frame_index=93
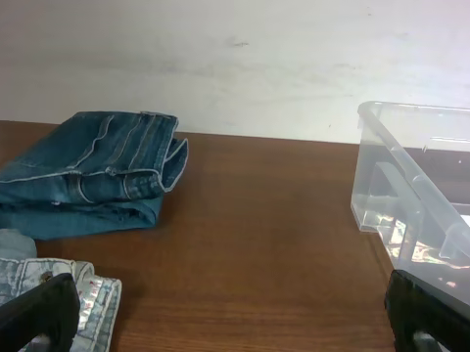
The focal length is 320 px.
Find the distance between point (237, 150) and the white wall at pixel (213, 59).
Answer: 16.6 centimetres
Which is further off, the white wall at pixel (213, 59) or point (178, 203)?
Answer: The white wall at pixel (213, 59)
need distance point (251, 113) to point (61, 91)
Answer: 37.2 centimetres
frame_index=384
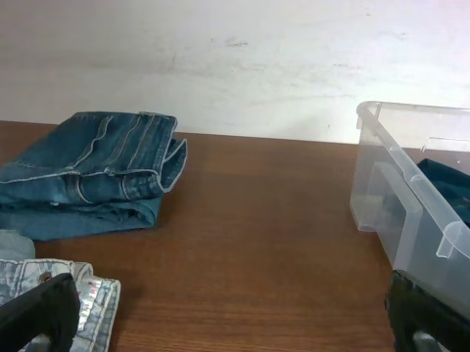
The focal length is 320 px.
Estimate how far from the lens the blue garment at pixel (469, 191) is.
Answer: 35.0 centimetres
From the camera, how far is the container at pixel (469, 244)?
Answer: 17.4 centimetres
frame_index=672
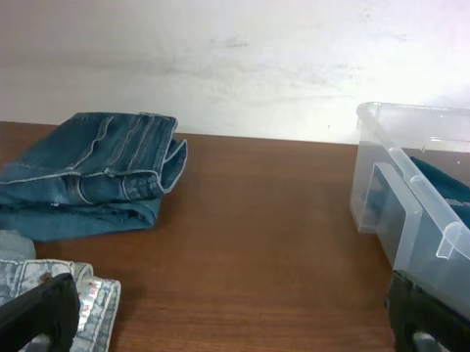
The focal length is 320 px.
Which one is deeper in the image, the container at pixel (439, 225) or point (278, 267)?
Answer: Point (278, 267)
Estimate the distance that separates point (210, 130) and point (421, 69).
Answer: 39.3 centimetres
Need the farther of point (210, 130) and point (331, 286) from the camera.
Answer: Point (210, 130)
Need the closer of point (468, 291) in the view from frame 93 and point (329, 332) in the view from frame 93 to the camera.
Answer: Point (468, 291) in the view from frame 93
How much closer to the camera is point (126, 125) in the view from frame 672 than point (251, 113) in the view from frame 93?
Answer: 12.1 centimetres
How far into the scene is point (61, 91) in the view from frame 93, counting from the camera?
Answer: 61.1 centimetres
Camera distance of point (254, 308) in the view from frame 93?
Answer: 28.9 centimetres
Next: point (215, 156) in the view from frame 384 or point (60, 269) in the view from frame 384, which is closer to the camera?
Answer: Point (60, 269) in the view from frame 384
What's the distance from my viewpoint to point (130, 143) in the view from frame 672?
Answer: 44.0 centimetres
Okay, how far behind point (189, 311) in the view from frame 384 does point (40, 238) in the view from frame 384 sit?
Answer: 6.7 centimetres
